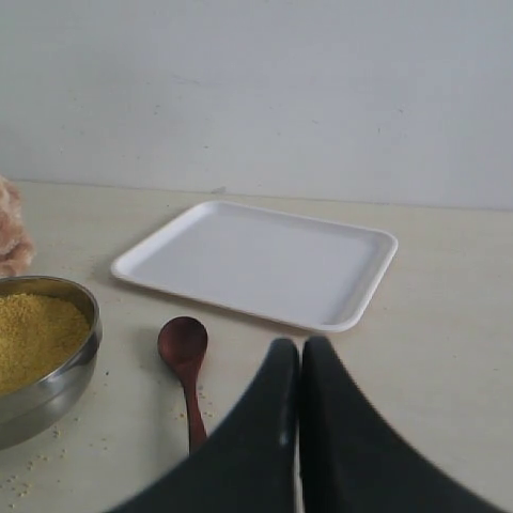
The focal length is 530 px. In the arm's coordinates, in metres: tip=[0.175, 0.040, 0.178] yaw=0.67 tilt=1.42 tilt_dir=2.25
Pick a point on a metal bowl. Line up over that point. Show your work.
Metal bowl: pixel (44, 395)
Spot straight below the gripper: below the picture
Offset right in the picture ≈ -0.158 m
Offset up in the picture ≈ 0.144 m
Picture right, in the arm's axes = (cos(yaw), sin(yaw)) = (cos(0.67), sin(0.67)) = (0.784, 0.621)
Picture up, in the arm's axes = (-sin(yaw), cos(yaw)) = (-0.621, 0.784)
Move = offset right · picture right + offset up · picture up = -0.158 · (0.784, 0.621) + 0.144 · (-0.621, 0.784) = (-0.213, 0.015) m
Goal = tip + move = (0.175, 0.040) + (-0.213, 0.015) = (-0.038, 0.055) m
Length of the move = √((-0.213)² + 0.015²) = 0.214 m
Lined up before the move (within 0.02 m)? 0.214 ≥ 0.02, so no
